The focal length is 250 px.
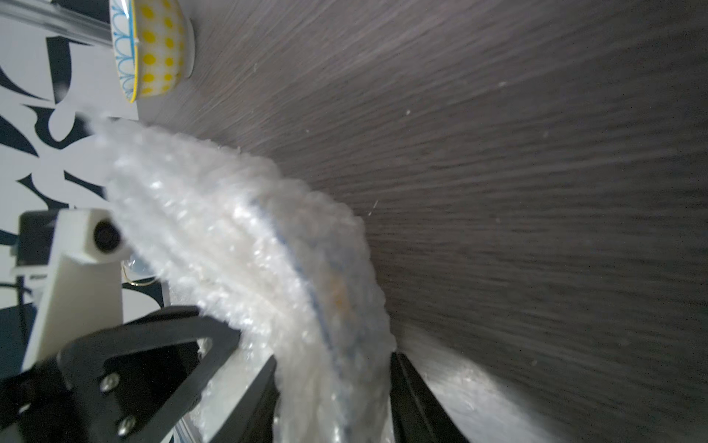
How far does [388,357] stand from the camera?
92 mm

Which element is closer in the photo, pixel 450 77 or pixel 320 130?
pixel 450 77

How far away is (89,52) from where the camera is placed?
490mm

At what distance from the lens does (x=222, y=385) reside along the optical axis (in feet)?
0.407

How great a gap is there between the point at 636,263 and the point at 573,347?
0.093ft

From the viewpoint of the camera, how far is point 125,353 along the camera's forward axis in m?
0.119

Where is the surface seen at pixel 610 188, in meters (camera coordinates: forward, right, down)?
(0.066, 0.070, -0.008)

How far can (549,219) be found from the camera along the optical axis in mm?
75

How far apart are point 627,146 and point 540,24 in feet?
0.128

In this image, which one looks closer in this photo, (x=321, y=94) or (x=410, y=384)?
(x=410, y=384)

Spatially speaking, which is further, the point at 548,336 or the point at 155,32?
the point at 155,32

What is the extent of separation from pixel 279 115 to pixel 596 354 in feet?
0.590

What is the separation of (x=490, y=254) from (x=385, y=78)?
0.259ft

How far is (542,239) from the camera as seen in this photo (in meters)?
0.077

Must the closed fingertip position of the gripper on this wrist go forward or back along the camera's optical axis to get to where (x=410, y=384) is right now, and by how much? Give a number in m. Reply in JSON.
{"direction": "back", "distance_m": 0.019}

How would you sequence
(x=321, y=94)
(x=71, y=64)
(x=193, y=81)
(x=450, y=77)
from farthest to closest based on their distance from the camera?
(x=71, y=64), (x=193, y=81), (x=321, y=94), (x=450, y=77)

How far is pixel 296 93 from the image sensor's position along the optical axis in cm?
14.9

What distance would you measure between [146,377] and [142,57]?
9.15 inches

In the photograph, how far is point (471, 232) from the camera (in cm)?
9.1

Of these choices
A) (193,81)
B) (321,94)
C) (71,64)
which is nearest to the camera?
(321,94)

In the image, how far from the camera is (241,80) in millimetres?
198

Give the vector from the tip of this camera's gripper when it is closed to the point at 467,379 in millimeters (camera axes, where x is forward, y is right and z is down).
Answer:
(3, 48, 7)

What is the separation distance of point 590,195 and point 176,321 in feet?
0.571

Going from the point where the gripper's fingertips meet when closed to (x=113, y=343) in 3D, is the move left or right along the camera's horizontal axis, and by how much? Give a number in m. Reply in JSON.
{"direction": "left", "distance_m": 0.111}

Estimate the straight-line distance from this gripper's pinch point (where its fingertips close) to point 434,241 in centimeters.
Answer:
5.7

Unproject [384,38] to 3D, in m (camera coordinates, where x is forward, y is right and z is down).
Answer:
(0.105, 0.017, -0.073)

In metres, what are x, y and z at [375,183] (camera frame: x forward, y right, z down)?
(0.117, 0.014, -0.017)
